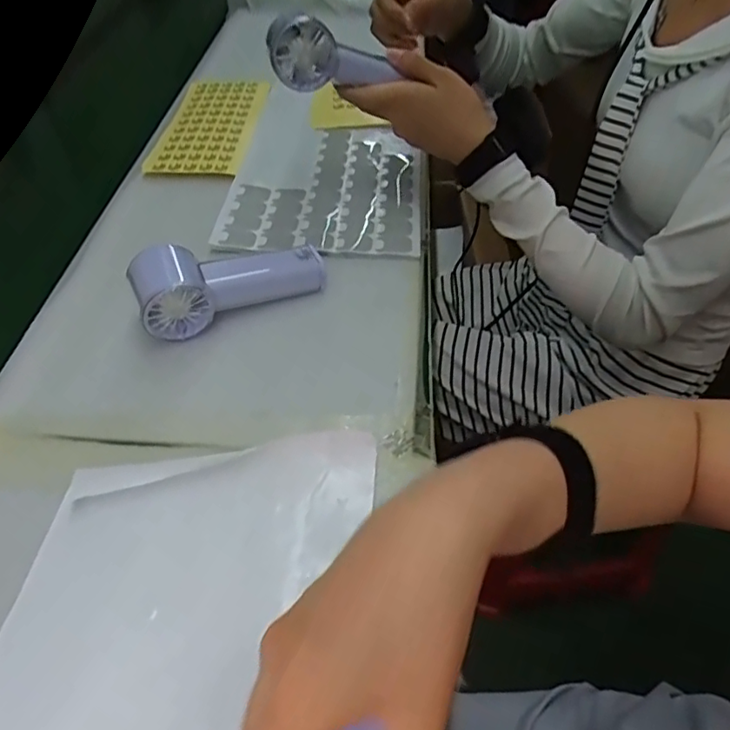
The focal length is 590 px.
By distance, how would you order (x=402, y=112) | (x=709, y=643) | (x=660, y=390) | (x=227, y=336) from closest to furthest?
(x=227, y=336), (x=402, y=112), (x=709, y=643), (x=660, y=390)

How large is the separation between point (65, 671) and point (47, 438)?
16.1 centimetres

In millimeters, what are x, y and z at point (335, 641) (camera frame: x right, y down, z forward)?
(-10, 92, 197)

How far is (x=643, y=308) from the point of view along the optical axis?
524mm

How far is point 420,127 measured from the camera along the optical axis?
0.53 m

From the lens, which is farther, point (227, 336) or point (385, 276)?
point (385, 276)

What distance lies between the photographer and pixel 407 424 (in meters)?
0.42

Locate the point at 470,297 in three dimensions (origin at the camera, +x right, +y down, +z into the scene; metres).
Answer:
(0.150, -0.096, 0.839)

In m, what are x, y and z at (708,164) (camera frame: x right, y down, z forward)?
(0.269, -0.157, 0.461)

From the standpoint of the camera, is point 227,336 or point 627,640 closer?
point 227,336

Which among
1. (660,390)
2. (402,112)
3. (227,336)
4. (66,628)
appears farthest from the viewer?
(660,390)

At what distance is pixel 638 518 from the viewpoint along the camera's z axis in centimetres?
31.5

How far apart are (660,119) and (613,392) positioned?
290mm

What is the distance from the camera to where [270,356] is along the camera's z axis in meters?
0.48

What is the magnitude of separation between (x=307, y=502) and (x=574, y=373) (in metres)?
0.43

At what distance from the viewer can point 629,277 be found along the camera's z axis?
1.712 ft

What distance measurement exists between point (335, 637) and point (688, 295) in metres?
0.44

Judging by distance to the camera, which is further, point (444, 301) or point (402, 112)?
point (444, 301)

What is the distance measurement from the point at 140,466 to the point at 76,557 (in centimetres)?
6.6

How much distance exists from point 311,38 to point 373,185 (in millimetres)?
169

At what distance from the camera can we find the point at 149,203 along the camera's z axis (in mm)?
606

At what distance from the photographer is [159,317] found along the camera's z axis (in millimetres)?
460

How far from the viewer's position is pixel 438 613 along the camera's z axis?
0.20 meters
